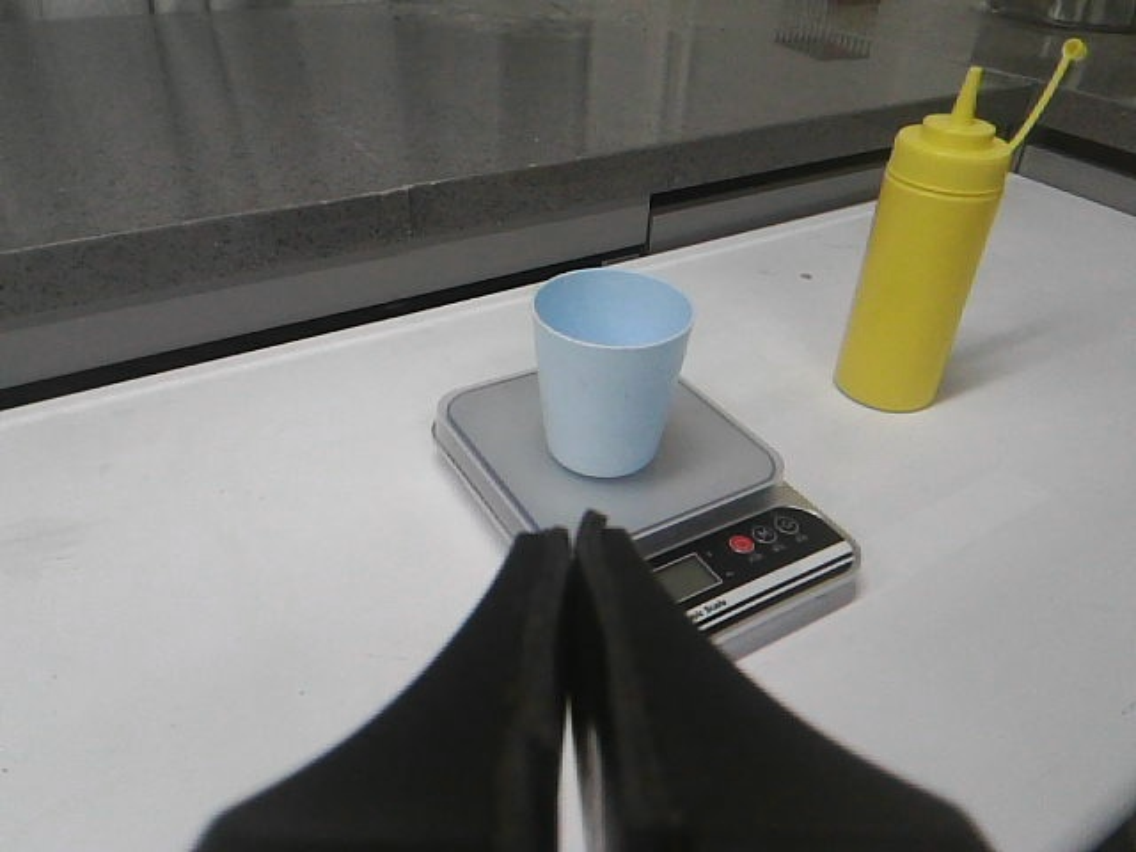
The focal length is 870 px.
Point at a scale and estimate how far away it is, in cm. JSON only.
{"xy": [728, 478], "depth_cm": 43.5}
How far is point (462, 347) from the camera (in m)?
0.60
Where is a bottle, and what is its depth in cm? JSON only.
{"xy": [920, 260], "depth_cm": 49.7}
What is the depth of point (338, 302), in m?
0.61
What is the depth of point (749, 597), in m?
0.39
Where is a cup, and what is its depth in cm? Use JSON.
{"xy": [609, 370], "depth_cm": 37.8}
